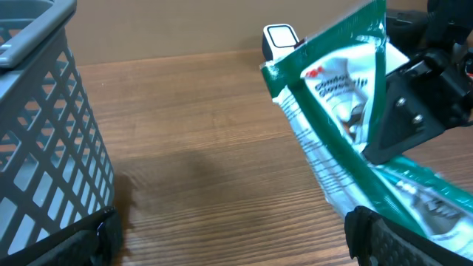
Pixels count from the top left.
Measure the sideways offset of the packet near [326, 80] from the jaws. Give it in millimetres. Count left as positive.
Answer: -74
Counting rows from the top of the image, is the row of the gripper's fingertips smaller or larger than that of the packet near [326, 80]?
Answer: larger
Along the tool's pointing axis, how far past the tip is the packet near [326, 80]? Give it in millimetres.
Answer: 126
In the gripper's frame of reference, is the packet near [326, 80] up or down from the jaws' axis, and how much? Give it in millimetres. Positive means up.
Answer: 25
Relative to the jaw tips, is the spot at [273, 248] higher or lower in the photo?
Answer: lower
